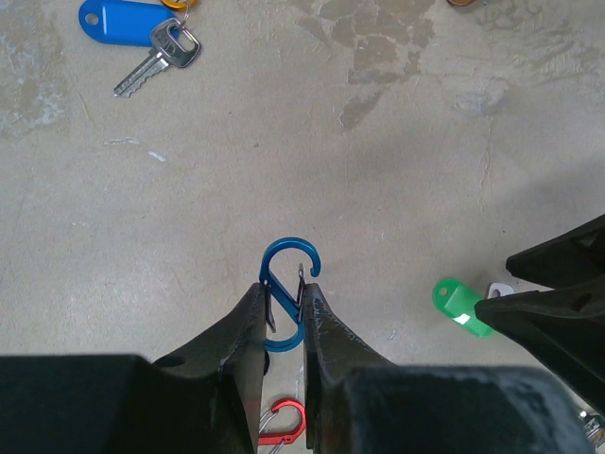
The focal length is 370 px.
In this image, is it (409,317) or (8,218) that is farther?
(409,317)

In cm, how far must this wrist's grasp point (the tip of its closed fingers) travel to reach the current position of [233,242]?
6.6

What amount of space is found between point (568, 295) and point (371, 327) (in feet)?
0.334

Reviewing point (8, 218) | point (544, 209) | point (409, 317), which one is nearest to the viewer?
point (8, 218)

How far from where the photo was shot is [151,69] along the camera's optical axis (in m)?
0.196

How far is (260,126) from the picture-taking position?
0.208 m

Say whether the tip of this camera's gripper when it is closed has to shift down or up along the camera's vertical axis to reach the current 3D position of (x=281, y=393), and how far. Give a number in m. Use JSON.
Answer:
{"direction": "down", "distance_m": 0.066}

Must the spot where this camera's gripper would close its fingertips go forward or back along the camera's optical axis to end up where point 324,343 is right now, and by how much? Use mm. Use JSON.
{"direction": "back", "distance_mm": 63}

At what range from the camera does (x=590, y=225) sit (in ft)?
0.563

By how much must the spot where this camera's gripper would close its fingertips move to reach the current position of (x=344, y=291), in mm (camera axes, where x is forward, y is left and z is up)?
(66, -30, -11)

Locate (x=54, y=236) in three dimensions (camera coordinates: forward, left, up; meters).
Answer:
(0.185, 0.129, -0.003)

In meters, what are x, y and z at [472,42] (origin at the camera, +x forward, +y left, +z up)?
(0.238, -0.108, 0.123)

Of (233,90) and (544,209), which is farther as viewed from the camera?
(544,209)

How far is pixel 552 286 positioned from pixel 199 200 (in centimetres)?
20.2

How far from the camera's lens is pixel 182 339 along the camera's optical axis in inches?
7.69

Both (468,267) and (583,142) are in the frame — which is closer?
(468,267)

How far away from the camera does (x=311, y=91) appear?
215mm

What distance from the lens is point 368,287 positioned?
0.217 m

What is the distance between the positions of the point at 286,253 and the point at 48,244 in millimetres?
122

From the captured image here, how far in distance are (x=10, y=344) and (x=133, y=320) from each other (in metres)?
0.057

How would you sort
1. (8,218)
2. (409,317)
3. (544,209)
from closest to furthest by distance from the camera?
(8,218), (409,317), (544,209)

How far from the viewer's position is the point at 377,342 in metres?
0.217

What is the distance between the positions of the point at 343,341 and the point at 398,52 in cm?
20.1

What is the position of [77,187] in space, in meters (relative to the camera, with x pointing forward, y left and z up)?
(0.188, 0.119, 0.022)

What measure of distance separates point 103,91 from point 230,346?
173 mm

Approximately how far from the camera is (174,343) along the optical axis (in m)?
0.194

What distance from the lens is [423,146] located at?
0.228m
